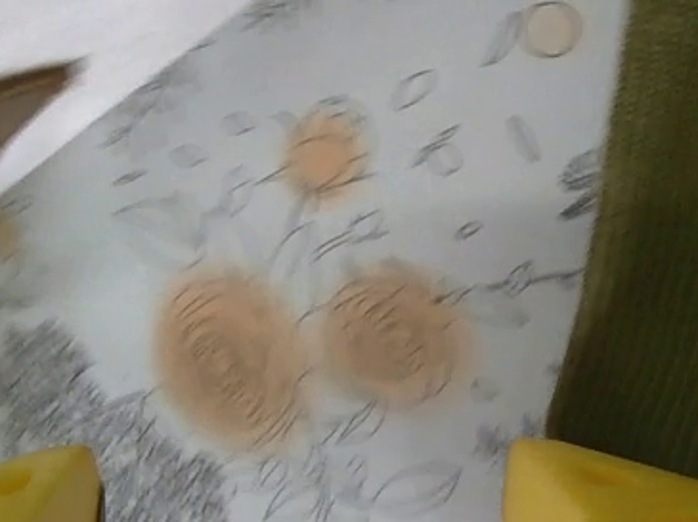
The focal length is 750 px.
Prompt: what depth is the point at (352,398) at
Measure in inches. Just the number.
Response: 6.2

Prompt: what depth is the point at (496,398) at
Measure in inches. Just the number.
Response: 5.6

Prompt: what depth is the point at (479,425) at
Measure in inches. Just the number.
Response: 5.7

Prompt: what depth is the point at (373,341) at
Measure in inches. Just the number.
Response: 6.0

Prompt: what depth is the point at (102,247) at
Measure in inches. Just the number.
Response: 7.1

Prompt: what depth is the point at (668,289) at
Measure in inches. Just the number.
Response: 4.5

